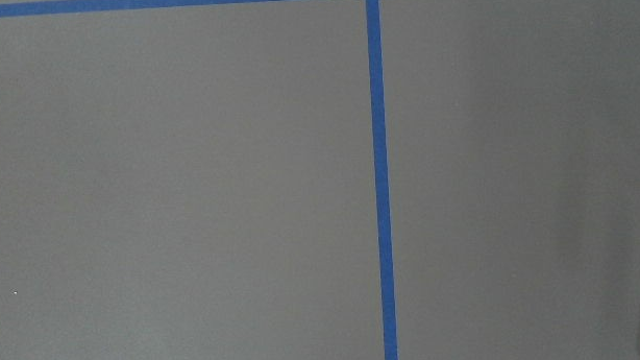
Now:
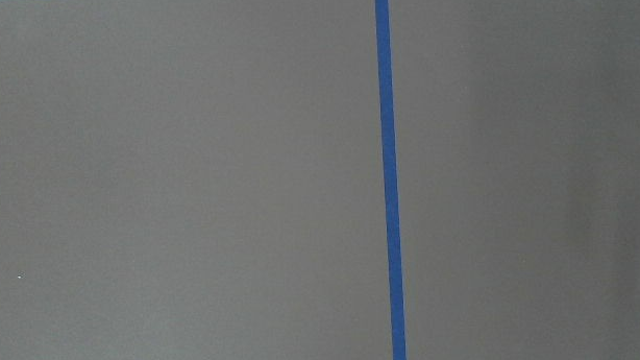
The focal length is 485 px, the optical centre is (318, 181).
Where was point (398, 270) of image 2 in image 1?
[390, 285]
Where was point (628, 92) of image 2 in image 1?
[617, 108]
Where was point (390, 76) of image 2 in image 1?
[382, 93]
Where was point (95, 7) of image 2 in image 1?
[90, 26]
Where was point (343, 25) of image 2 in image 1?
[335, 43]
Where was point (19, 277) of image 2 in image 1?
[15, 292]
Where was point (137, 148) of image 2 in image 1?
[131, 165]
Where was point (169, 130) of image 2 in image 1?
[163, 147]
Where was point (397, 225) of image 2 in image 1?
[389, 241]
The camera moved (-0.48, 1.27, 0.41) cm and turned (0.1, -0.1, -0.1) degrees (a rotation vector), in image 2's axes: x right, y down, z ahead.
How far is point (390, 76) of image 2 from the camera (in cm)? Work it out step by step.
In image 1: (382, 93)
Lens distortion: small
Corrected for the turn = (382, 93) rotated by (-0.1, 0.1, 0.1) degrees = (383, 94)
Shift in y = 94 - 76 = 18 px
Pixels from centre = 94 - 181 = -87 px
Depth = (focal length * move down - pixels from centre * move ahead) / shift = (485 * 1.27 - (-87) * 0.41) / 18 = (615.95 - (-35.67)) / 18 = 651.62 / 18 = 36.2 cm
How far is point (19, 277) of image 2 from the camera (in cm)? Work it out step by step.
In image 1: (15, 292)
Lens distortion: small
Corrected for the turn = (15, 292) rotated by (-0.1, 0.1, 0.1) degrees = (16, 292)
Shift in y = 292 - 277 = 15 px
Pixels from centre = 292 - 181 = 111 px
Depth = (focal length * move down - pixels from centre * move ahead) / shift = (485 * 1.27 - 111 * 0.41) / 15 = (615.95 - 45.51) / 15 = 570.44 / 15 = 38.0 cm
